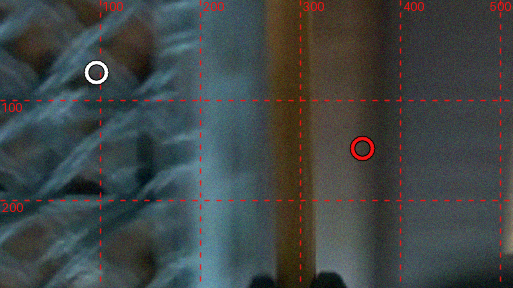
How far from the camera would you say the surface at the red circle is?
255mm or so.

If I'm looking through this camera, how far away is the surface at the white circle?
Approximately 260mm.

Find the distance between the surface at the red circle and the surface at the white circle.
Close to 144mm.

